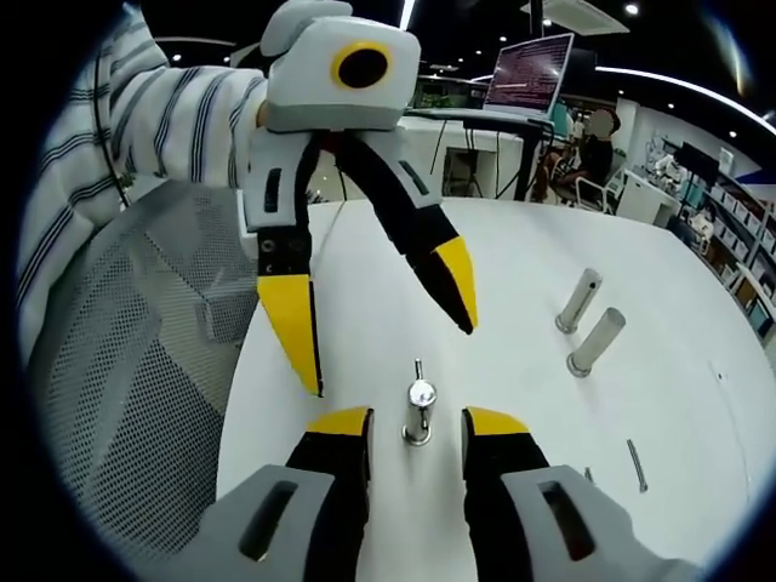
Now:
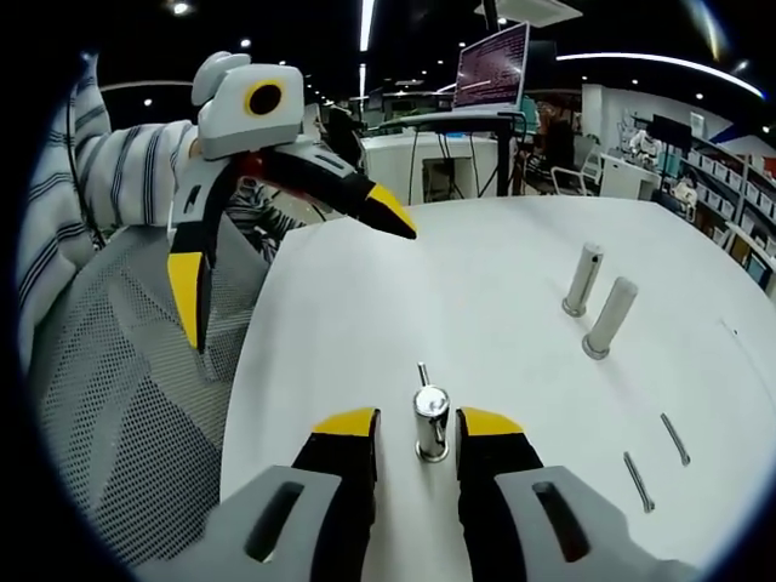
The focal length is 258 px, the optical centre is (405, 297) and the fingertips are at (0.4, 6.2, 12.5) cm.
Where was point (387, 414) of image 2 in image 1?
[379, 404]
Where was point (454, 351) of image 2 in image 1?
[450, 350]
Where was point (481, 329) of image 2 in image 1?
[478, 333]
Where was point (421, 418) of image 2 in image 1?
[412, 407]
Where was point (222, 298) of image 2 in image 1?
[229, 258]
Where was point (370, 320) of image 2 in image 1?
[379, 311]
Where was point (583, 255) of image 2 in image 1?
[583, 279]
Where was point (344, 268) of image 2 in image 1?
[363, 255]
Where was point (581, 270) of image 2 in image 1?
[578, 293]
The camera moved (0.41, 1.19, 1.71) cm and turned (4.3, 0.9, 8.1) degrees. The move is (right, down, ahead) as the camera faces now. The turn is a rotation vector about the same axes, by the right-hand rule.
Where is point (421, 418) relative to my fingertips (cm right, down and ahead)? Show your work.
Match in image 1: (412, 407)
Lens distortion: too large to triangulate
Depth ≈ 9.1 cm
Right of the camera ≈ 0.6 cm
Down from the camera ≈ 4.6 cm
From the fingertips = (right, down, depth) - fingertips = (0.6, 4.6, 9.1) - (0.4, 6.2, 12.5) = (0.2, -1.6, -3.4) cm
Would the fingertips close on that exact spot? maybe
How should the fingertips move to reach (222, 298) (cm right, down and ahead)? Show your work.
Match in image 1: (229, 258)
Lens distortion: too large to triangulate
Depth ≈ 25.0 cm
Right of the camera ≈ -21.8 cm
Down from the camera ≈ 0.2 cm
From the fingertips = (right, down, depth) - fingertips = (-21.8, 0.2, 25.0) - (0.4, 6.2, 12.5) = (-22.2, -6.0, 12.5) cm
Would the fingertips close on that exact spot? no
